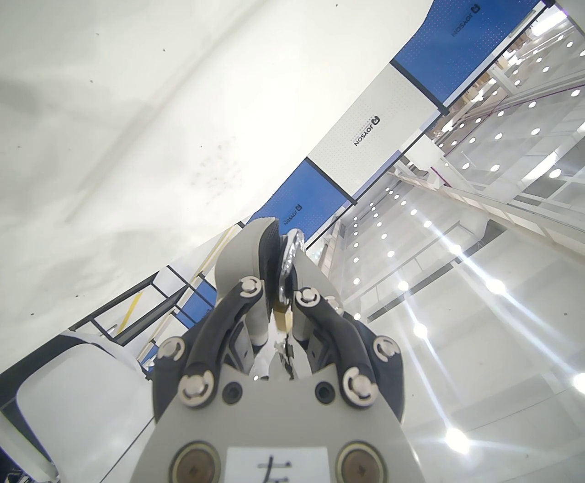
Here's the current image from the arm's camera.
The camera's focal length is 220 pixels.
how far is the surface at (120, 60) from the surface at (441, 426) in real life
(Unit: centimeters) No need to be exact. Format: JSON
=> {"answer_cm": 925}
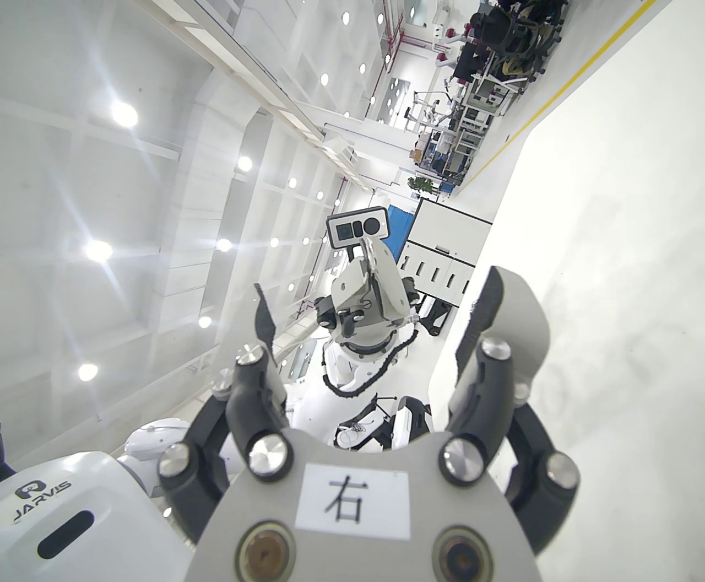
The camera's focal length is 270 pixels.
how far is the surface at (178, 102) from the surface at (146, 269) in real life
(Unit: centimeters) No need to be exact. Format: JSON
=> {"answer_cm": 200}
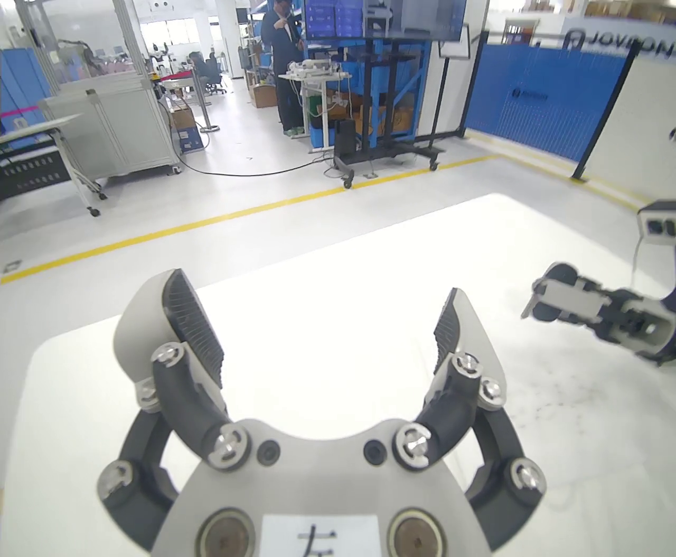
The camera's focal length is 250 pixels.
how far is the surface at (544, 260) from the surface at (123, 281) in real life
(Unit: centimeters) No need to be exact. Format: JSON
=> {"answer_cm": 198}
